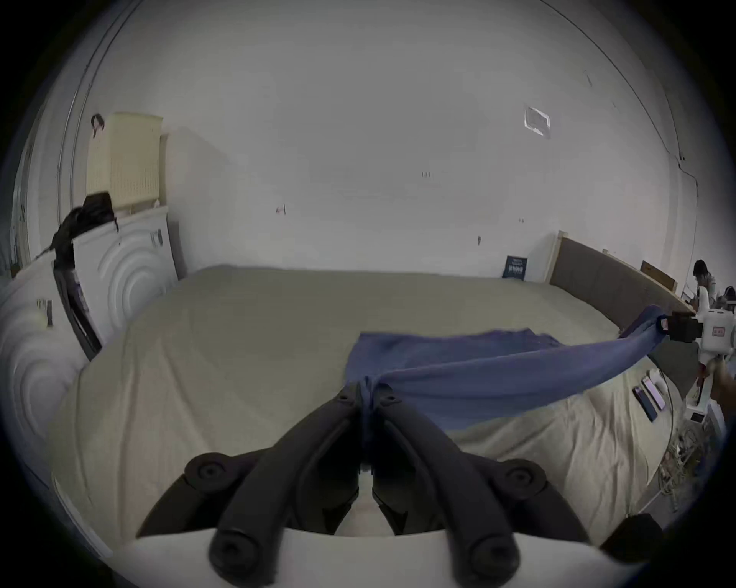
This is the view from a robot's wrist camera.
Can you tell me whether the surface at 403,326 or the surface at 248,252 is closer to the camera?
the surface at 403,326
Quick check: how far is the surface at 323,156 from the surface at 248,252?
568 millimeters
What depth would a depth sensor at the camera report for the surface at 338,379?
397 millimeters
